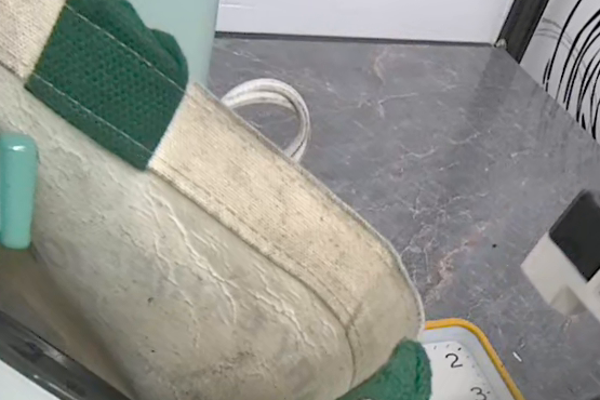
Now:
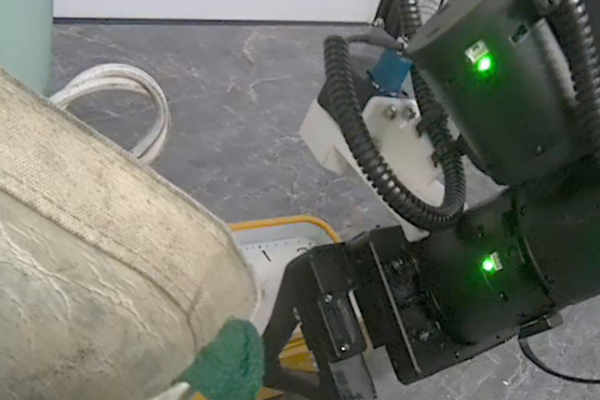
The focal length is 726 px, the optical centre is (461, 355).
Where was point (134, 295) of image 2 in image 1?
[296, 305]
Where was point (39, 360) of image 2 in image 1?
[201, 359]
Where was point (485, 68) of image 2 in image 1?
moved
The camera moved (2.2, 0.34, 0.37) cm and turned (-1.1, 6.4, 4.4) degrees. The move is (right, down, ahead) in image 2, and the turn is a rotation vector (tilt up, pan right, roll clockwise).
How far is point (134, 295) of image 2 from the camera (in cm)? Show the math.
In image 1: (296, 305)
Lens distortion: small
Without the rotation = (296, 305) rotated by (1.1, -6.4, -4.4) degrees = (204, 306)
Disparity in x = 204 - 134 = 70 px
Pixels from centre = 204 - 461 = -257 px
Depth = (focal length * move right - pixels from centre * move ahead) / disparity = (726 * 2.2 - (-257) * 0.37) / 70 = (1597.2 - (-95.09)) / 70 = 1692.29 / 70 = 24.2 cm
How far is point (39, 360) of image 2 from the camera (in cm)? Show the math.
In image 1: (201, 359)
Lens distortion: small
Without the rotation = (201, 359) rotated by (1.1, -6.4, -4.4) degrees = (106, 369)
Disparity in x = 106 - 39 = 67 px
Pixels from centre = 106 - 461 = -355 px
Depth = (focal length * move right - pixels from centre * move ahead) / disparity = (726 * 2.2 - (-355) * 0.37) / 67 = (1597.2 - (-131.35)) / 67 = 1728.55 / 67 = 25.8 cm
